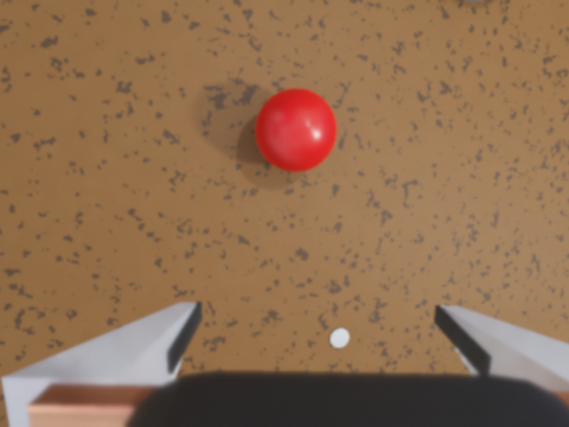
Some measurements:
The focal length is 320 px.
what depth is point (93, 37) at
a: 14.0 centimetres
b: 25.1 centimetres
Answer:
b
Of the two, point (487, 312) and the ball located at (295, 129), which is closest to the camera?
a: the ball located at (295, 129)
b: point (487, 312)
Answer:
a
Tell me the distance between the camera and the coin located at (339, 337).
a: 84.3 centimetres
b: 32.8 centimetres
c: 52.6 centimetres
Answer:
b
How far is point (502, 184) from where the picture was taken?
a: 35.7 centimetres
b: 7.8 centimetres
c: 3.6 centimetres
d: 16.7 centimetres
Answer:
a
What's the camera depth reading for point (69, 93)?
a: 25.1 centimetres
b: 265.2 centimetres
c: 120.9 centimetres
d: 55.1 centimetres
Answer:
a
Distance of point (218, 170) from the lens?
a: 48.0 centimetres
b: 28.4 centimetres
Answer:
b
